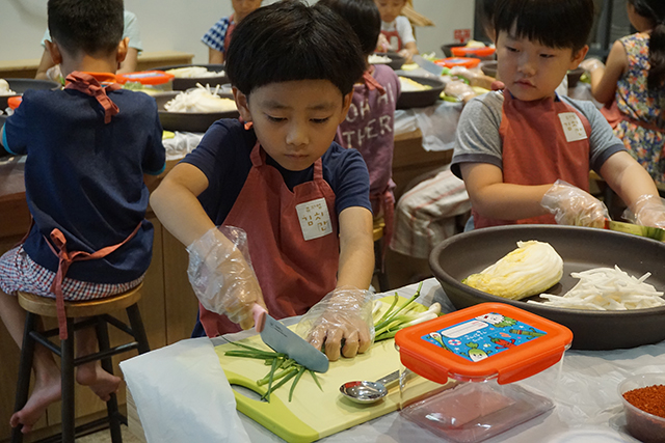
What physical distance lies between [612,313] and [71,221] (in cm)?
159

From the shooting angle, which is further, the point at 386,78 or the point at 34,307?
the point at 386,78

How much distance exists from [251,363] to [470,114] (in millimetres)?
1155

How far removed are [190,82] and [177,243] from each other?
969 mm

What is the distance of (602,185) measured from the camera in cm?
345

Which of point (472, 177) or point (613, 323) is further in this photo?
point (472, 177)

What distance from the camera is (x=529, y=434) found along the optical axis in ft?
3.10

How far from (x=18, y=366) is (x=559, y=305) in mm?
1999

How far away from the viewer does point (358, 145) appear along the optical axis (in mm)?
2844

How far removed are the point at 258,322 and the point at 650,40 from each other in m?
3.24

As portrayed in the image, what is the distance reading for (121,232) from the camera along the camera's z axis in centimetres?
214

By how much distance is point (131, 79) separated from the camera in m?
3.23

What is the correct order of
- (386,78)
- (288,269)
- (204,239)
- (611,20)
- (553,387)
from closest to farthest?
(553,387), (204,239), (288,269), (386,78), (611,20)

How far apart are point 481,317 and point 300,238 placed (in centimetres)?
68

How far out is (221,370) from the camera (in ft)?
3.64

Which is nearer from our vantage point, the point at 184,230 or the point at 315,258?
the point at 184,230

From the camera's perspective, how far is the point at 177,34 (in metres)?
6.44

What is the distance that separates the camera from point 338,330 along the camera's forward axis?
3.81 feet

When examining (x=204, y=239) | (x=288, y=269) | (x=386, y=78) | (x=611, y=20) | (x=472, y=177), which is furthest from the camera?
(x=611, y=20)

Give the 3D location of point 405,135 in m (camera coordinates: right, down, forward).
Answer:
(0.36, -0.43, 3.28)

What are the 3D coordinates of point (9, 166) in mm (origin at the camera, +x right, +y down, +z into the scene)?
(-1093, -187, 2242)

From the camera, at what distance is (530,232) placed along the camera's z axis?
5.16ft

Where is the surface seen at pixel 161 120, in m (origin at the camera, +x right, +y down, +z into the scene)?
(-0.69, -0.41, 2.68)
